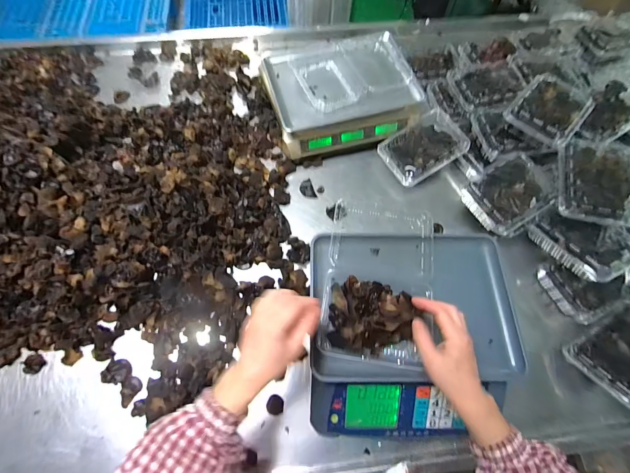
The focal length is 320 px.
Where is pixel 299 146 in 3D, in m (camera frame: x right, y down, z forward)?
(-0.036, -0.211, 0.760)

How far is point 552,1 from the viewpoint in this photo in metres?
1.07

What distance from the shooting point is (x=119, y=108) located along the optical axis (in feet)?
2.74

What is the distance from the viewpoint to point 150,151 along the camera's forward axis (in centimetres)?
78.7

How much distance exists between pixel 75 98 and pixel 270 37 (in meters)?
0.57

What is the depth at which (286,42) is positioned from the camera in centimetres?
100.0

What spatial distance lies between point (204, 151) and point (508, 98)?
73.0cm

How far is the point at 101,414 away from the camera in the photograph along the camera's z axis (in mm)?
584

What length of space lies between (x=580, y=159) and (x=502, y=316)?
1.328 ft

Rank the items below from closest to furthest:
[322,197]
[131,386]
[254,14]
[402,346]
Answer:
[402,346] < [131,386] < [322,197] < [254,14]

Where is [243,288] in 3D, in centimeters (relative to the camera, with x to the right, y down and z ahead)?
(-14.6, 10.6, 65.8)

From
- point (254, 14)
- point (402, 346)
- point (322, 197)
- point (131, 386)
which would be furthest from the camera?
point (254, 14)

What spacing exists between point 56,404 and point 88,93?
0.76 meters

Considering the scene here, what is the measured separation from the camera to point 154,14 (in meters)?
2.14

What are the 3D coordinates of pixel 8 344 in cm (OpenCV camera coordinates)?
(-56.9, 20.1, 60.1)

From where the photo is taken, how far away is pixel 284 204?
30.25 inches

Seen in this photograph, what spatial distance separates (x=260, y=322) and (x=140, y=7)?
2.63 m

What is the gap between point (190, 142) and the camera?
805mm

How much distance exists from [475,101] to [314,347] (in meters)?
0.68

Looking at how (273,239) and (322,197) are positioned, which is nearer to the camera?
(273,239)

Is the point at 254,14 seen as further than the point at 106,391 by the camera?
Yes

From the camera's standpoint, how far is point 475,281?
0.59m
